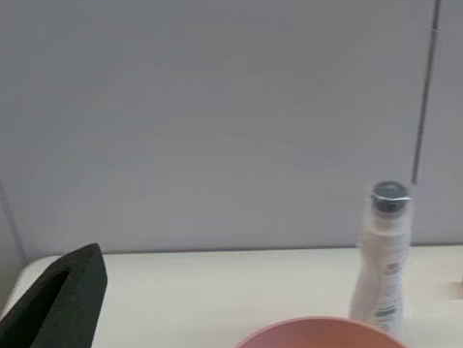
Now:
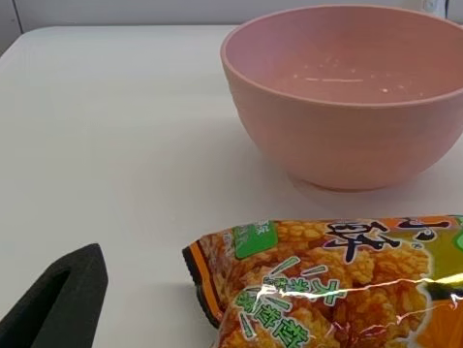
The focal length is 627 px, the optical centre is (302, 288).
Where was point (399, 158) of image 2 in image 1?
out of view
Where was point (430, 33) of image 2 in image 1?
out of view
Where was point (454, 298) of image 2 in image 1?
out of view
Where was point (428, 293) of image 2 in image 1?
out of view
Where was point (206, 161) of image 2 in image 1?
out of view
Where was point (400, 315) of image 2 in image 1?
out of view
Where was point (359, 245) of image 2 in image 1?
out of view
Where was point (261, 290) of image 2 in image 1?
out of view
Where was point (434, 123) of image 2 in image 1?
out of view
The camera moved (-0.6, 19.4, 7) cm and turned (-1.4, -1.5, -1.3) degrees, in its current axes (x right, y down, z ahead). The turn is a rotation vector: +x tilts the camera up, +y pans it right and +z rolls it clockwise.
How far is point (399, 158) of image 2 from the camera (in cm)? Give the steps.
In image 1: out of view, so can't triangulate
Estimated depth: about 31.9 cm
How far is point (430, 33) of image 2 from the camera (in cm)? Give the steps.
In image 1: out of view, so can't triangulate
Estimated depth: about 38.4 cm
